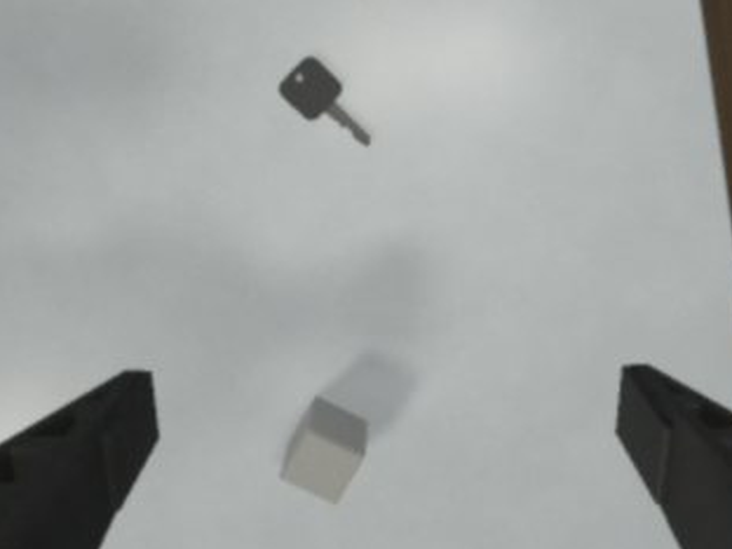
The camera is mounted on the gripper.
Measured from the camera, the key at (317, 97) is 32 centimeters away.
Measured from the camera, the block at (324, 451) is 35 centimeters away.
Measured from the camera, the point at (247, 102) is 32 centimeters away.
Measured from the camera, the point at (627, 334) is 36 centimeters away.
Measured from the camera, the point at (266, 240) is 35 centimeters away.
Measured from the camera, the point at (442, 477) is 40 centimeters away.
